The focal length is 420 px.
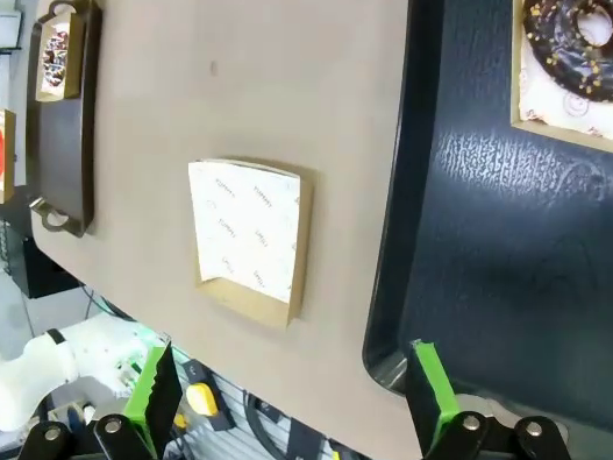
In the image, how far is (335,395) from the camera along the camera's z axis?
1.298 feet

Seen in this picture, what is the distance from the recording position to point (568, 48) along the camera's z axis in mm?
201

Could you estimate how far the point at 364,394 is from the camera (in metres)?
0.38

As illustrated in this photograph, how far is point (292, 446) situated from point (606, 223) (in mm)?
585

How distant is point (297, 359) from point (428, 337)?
0.15 metres

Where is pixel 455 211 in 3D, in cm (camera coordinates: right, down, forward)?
(10.9, -1.4, 29.6)

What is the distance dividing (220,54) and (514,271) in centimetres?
34.5

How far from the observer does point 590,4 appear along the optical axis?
0.18m

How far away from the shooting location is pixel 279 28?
0.36 m

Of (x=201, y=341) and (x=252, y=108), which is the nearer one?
(x=252, y=108)

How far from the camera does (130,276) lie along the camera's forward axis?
1.894ft

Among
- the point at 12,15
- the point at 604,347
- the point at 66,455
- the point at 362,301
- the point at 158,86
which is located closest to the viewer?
the point at 66,455

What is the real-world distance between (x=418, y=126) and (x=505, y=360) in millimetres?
188

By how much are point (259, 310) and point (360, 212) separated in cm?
14.4

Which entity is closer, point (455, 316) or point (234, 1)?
point (455, 316)

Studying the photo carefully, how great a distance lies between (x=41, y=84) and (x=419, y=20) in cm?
65.3

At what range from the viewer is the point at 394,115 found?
0.32 meters

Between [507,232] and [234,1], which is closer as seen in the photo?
[507,232]

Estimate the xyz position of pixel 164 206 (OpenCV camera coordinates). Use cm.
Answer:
(-17.4, -2.9, 49.9)

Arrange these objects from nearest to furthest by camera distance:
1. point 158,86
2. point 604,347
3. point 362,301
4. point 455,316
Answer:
point 604,347 < point 455,316 < point 362,301 < point 158,86

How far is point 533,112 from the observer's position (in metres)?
0.23

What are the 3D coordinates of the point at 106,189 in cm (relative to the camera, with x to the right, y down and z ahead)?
(-29.9, -6.2, 58.1)

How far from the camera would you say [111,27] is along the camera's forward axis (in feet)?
1.71
